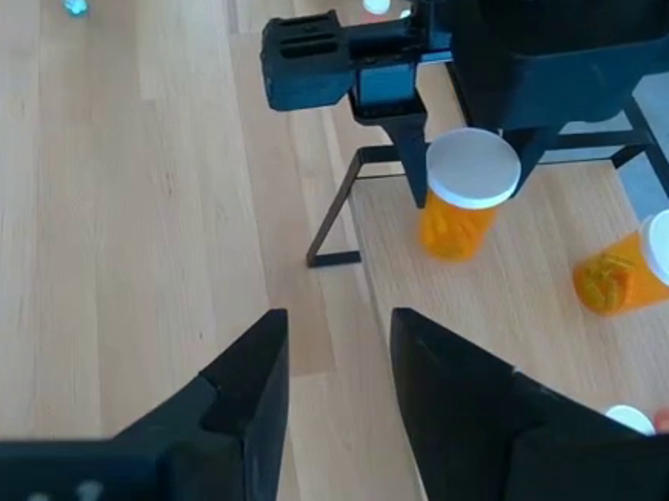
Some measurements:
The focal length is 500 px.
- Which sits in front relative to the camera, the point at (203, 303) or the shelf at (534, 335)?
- Out of the point at (203, 303) and the shelf at (534, 335), closest to the camera is the shelf at (534, 335).
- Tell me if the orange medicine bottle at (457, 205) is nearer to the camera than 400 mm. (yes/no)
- yes
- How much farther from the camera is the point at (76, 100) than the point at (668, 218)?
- The additional distance from the camera to the point at (76, 100), beyond the point at (668, 218), is 185 mm.
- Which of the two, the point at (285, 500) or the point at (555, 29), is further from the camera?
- Out of the point at (285, 500) and the point at (555, 29), the one further from the camera is the point at (285, 500).
